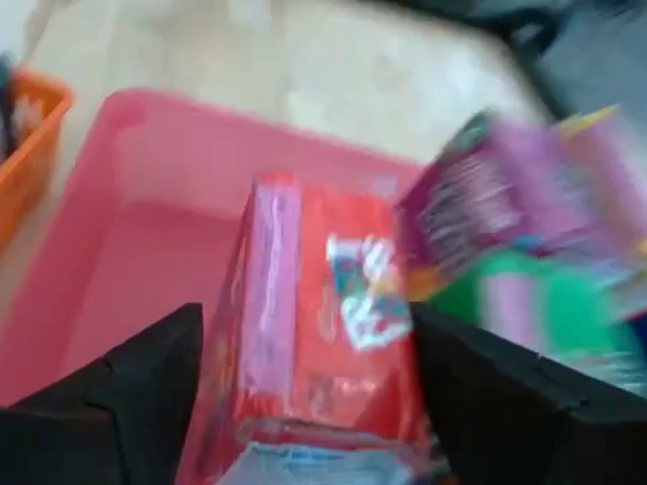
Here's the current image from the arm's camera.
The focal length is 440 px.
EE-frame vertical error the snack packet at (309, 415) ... Down: 0.003 meters.
